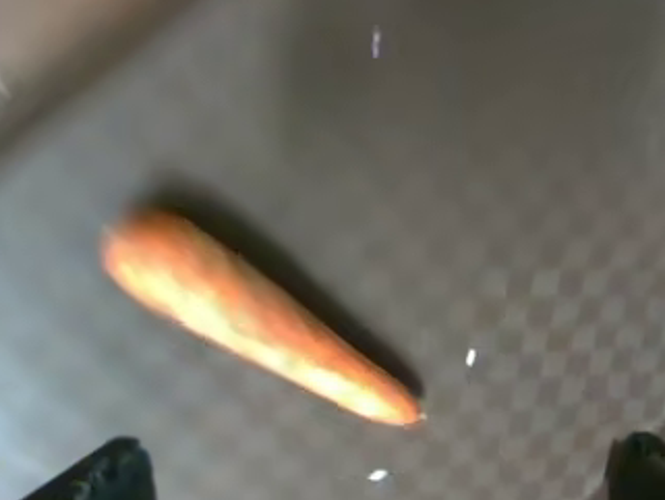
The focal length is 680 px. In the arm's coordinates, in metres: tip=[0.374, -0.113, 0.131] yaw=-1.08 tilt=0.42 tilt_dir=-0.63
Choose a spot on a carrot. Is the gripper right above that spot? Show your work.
Carrot: pixel (170, 264)
Where the gripper would land: (215, 232)
Gap right in the picture ≈ -0.014 m
Gap up in the picture ≈ -0.006 m
Picture right, in the arm's axes = (cos(yaw), sin(yaw)) = (cos(-1.08), sin(-1.08)) = (0.471, -0.882)
Picture up, in the arm's axes = (-sin(yaw), cos(yaw)) = (0.882, 0.471)
Move = gap right × picture right + gap up × picture up = -0.014 × (0.471, -0.882) + (-0.006) × (0.882, 0.471) = (-0.012, 0.010) m
Goal = tip + move = (0.374, -0.113) + (-0.012, 0.010) = (0.362, -0.103) m
Distance to move = √((-0.012)² + 0.010²) = 0.016 m
Lined up (within 0.02 m)? 0.016 < 0.02, so yes
